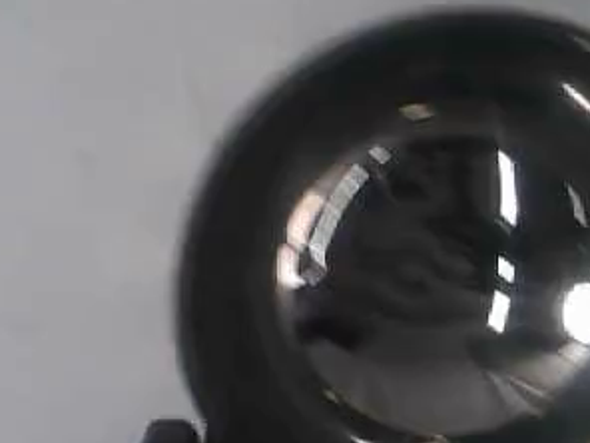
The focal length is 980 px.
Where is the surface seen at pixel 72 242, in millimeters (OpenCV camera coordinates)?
(-64, 6, 279)

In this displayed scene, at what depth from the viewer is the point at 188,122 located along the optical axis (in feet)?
0.929

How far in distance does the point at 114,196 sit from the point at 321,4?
8.2 cm

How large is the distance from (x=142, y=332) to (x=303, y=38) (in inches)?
3.81

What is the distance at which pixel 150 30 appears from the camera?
28.4 cm

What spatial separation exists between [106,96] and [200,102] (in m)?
0.027

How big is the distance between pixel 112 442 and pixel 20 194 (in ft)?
0.250

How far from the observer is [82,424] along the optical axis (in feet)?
0.904

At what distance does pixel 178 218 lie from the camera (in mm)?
281

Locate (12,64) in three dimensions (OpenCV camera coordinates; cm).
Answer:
(-8.3, -4.6, 28.2)

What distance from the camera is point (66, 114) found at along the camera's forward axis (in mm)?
281

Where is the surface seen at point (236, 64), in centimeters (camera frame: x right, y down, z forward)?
(-1.7, -4.5, 28.5)

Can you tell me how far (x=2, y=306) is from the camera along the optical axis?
277mm

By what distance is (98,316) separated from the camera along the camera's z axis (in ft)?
0.912

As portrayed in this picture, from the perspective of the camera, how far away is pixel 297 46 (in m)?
0.287

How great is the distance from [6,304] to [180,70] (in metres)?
0.084

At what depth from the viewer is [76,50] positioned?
28.3 cm
